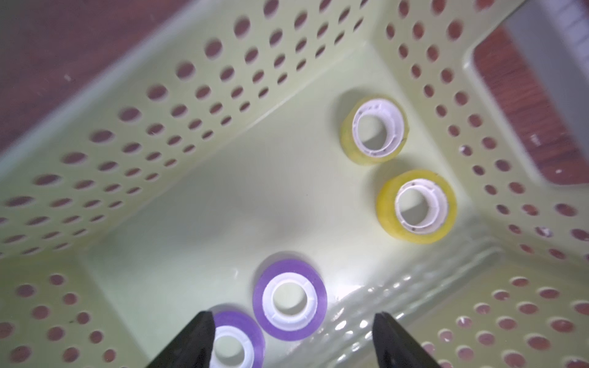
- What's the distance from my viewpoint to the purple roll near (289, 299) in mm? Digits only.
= 152
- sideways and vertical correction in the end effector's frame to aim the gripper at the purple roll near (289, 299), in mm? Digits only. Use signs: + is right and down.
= -4, 43
